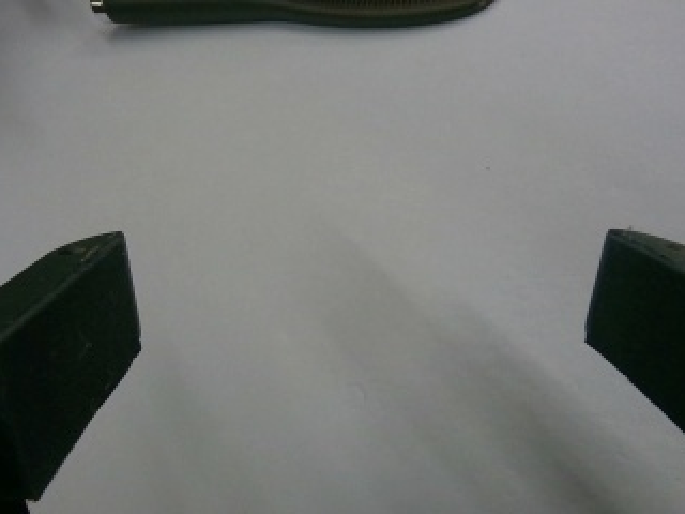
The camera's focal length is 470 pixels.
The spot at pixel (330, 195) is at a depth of 175 mm.
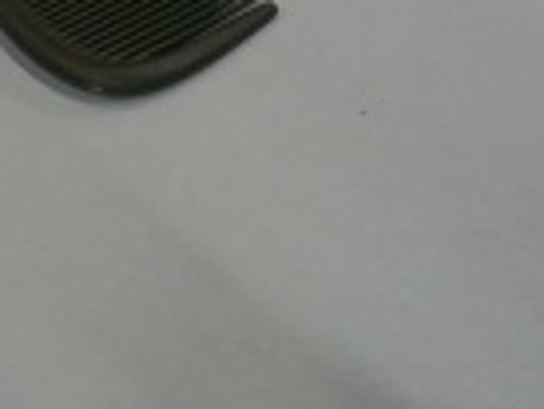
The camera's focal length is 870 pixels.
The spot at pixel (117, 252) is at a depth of 166 mm.
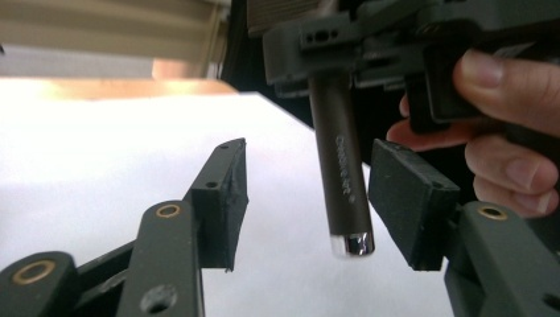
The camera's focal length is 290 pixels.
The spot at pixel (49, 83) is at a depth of 348 mm.
